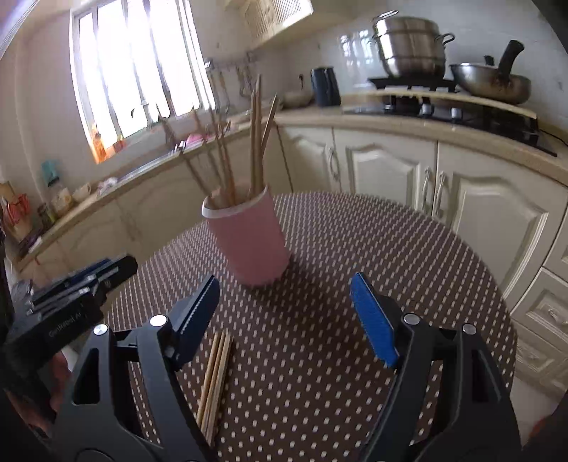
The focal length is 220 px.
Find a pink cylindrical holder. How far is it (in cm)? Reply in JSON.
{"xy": [247, 231], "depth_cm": 23.3}
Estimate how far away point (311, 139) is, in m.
0.91
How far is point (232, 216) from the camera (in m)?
0.22
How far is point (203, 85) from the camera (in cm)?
131.0
